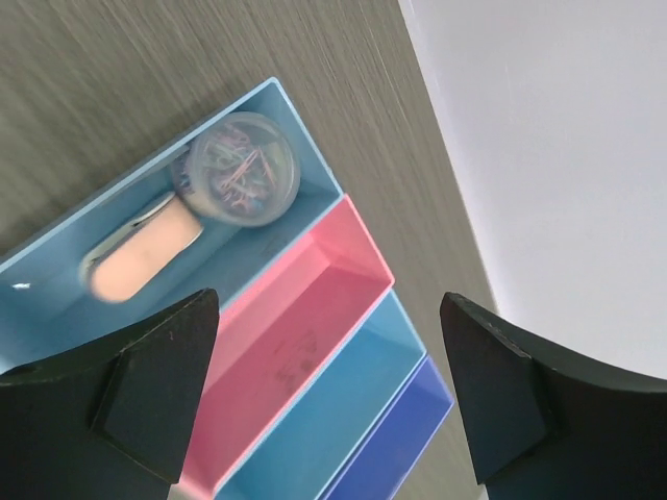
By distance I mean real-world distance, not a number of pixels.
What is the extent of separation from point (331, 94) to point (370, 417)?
0.238 meters

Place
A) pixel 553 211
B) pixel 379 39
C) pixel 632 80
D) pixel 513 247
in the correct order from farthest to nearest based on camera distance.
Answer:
pixel 513 247
pixel 553 211
pixel 379 39
pixel 632 80

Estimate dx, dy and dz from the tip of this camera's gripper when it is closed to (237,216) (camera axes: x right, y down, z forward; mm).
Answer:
(-49, -36, 67)

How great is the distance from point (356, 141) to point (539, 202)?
0.621 ft

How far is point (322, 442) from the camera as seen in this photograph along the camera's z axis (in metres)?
0.289

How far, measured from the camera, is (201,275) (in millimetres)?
239

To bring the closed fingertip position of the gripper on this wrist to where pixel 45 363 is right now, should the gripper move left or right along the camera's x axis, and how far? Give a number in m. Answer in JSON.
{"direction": "left", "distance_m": 0.053}

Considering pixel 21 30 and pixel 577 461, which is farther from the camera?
pixel 21 30

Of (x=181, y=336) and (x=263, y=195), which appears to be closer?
(x=181, y=336)

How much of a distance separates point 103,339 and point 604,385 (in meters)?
0.100

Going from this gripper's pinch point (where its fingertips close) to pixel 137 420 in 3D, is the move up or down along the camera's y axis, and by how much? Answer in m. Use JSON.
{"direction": "down", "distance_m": 0.019}

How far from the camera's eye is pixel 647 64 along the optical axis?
0.261 m

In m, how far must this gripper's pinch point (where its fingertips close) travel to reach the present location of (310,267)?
0.166

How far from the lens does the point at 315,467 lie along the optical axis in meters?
0.277

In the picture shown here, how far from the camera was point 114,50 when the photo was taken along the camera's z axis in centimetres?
21.5

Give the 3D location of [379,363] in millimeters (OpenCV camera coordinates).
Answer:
(35, 89, 322)

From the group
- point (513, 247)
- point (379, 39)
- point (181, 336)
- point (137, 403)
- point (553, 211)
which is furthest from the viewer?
point (513, 247)

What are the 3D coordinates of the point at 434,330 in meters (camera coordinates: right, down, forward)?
(0.106, 0.087, 0.436)

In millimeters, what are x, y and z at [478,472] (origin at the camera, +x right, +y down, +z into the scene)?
(39, 60, 109)

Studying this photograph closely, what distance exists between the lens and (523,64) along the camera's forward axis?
311 mm

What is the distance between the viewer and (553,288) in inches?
17.51

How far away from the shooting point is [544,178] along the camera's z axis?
0.364 meters

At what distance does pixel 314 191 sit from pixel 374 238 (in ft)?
0.414

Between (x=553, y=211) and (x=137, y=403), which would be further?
(x=553, y=211)

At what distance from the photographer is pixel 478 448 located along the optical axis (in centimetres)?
10.8

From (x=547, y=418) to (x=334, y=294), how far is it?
22.1 centimetres

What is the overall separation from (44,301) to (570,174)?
1.274 ft
